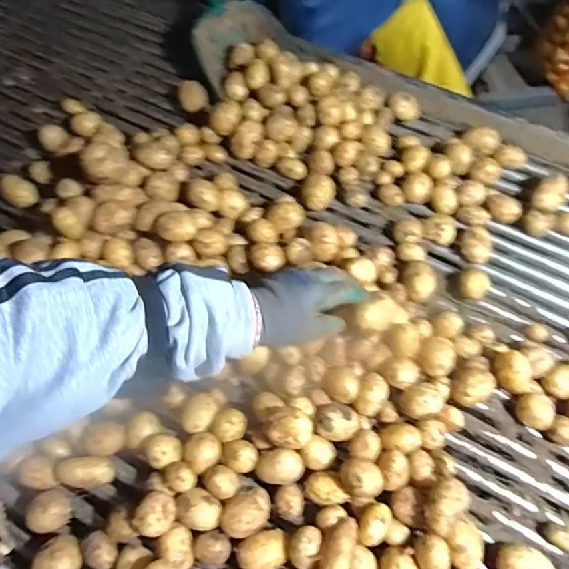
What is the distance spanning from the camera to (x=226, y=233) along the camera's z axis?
731mm

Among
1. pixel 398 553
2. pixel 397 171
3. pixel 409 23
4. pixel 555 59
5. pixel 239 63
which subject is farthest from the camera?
pixel 555 59

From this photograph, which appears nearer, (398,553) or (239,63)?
(398,553)

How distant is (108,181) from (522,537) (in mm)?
744

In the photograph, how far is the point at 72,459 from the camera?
556 millimetres

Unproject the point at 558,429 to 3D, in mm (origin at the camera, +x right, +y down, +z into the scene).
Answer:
(352, 186, 575)

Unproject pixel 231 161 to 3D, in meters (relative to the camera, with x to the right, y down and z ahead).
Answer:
(-0.096, -0.223, 0.849)

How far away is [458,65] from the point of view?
113.8cm

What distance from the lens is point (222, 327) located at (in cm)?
43.8

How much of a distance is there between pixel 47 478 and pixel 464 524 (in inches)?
19.45

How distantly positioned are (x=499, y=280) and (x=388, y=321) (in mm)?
229

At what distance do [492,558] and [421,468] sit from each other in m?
0.126

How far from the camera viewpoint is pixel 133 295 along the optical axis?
0.403 metres

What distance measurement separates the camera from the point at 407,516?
1.696ft

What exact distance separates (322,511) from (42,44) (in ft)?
3.605

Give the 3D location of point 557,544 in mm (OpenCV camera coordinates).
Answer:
(318, 302, 514)

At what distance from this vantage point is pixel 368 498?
53.0cm

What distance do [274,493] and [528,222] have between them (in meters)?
0.577

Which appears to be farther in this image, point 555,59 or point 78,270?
point 555,59

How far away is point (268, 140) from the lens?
817 millimetres

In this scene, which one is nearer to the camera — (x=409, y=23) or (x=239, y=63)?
(x=239, y=63)

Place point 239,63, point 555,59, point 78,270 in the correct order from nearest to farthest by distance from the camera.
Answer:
1. point 78,270
2. point 239,63
3. point 555,59

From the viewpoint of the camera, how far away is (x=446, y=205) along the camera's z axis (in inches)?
30.15
